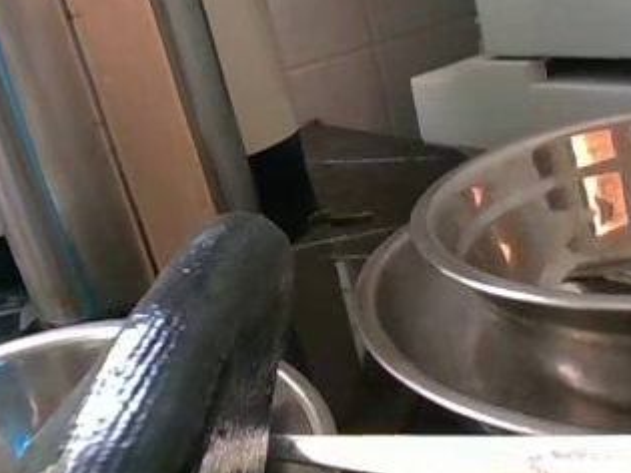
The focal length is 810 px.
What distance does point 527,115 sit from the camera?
0.52 metres

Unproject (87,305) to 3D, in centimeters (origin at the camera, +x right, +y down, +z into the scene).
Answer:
(-10.0, 3.0, 36.2)

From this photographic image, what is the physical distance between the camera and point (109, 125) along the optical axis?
0.34 meters

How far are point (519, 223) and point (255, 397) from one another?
20.2 centimetres

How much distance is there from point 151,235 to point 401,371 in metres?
0.19

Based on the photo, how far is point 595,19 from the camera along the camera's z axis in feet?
1.46

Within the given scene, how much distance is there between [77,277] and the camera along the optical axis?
0.36m

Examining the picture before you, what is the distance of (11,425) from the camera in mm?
228

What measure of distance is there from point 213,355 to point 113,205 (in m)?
0.29

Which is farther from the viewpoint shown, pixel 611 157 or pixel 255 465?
pixel 611 157

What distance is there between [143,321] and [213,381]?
10 mm

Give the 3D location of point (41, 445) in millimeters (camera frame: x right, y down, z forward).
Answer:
(-21, 16, 63)

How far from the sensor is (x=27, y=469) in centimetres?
6.2

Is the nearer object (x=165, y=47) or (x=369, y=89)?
(x=165, y=47)

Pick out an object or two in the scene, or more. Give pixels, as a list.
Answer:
- utensil handle [493, 467]

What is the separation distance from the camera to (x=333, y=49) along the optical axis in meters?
0.67

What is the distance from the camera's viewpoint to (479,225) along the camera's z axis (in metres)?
0.26

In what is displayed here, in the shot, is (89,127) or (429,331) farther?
(89,127)
